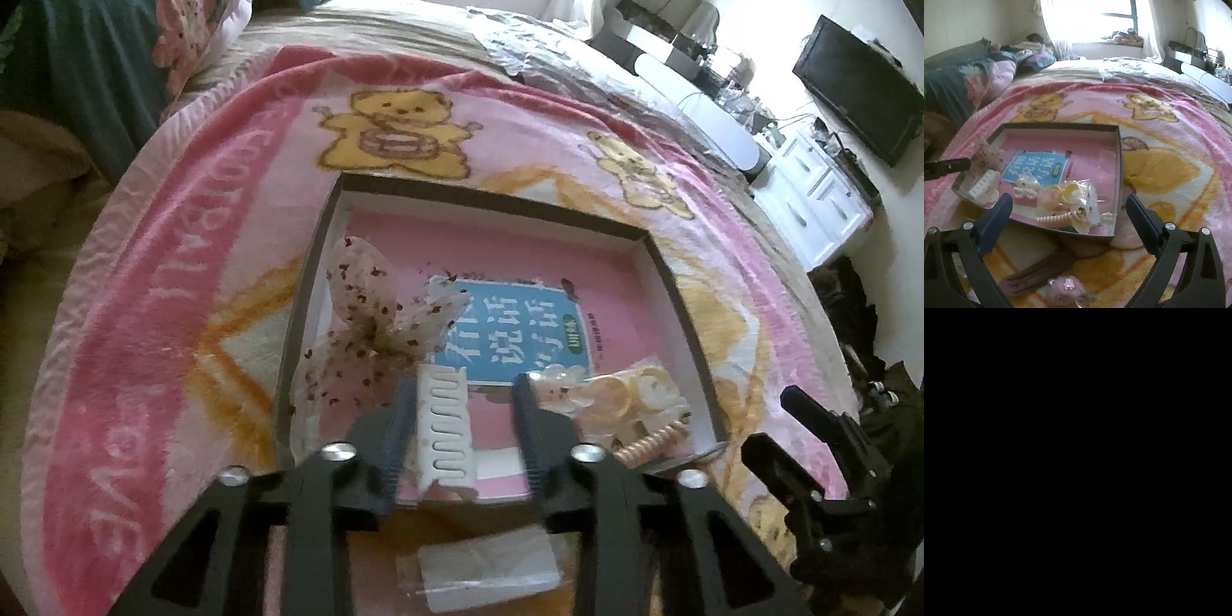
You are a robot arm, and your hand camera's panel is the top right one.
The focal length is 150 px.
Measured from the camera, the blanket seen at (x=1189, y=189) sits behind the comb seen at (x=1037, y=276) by 0.076 m.
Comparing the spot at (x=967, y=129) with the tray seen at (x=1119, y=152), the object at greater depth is the spot at (x=967, y=129).
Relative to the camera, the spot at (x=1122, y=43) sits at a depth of 1.961 m.
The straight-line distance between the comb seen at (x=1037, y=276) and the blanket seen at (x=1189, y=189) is 0.281 m.
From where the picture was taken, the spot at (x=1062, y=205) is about 0.193 m away.
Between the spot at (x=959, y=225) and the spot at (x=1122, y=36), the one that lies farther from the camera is the spot at (x=1122, y=36).
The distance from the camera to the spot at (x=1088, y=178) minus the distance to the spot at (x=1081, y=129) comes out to -0.074 m.
